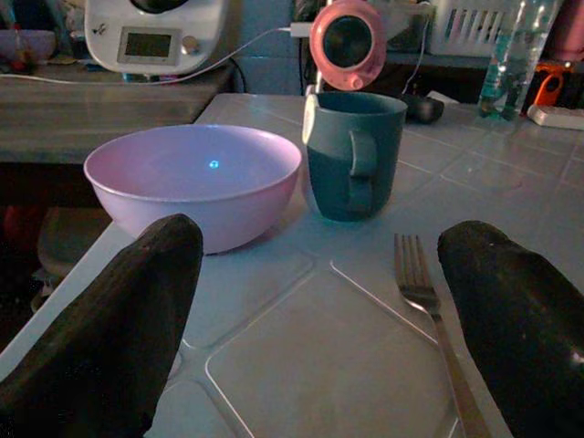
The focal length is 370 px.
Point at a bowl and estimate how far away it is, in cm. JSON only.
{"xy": [224, 175], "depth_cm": 29.4}
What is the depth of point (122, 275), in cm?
6.7
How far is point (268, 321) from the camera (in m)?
0.199
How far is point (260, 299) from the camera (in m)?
0.212
